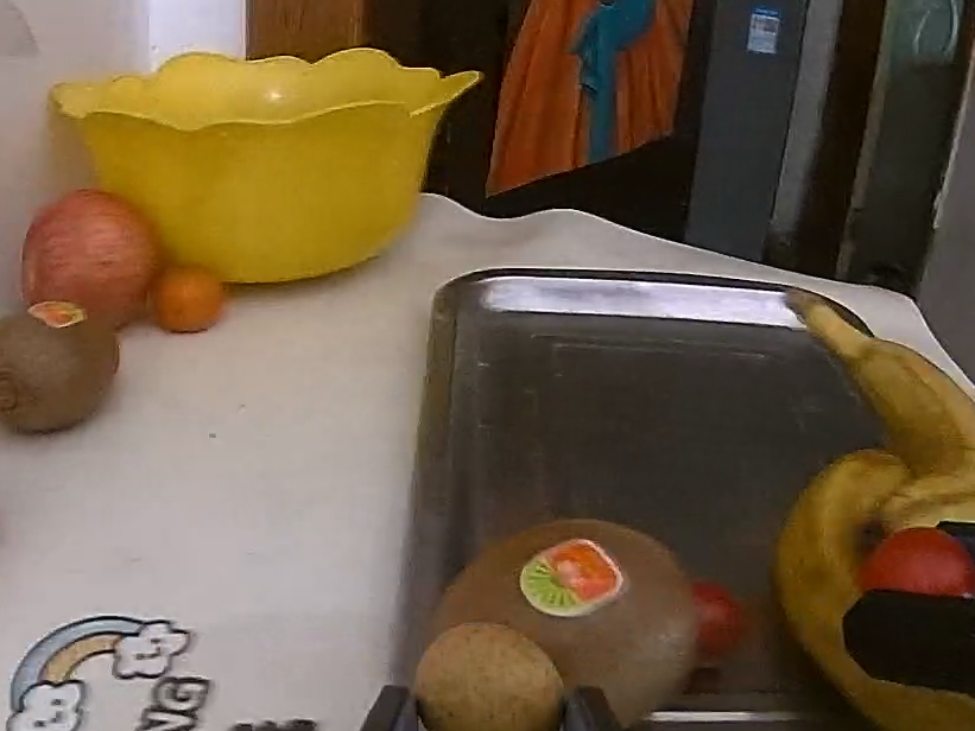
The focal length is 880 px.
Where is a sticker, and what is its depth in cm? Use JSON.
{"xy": [575, 578], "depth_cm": 18.8}
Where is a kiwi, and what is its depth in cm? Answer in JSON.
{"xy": [45, 369], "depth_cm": 28.7}
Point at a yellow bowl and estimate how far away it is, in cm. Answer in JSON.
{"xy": [259, 161], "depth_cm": 35.2}
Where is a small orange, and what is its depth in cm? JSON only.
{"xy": [190, 300], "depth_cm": 37.7}
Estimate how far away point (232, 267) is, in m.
0.40
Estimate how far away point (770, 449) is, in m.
0.33
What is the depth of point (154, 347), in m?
0.37
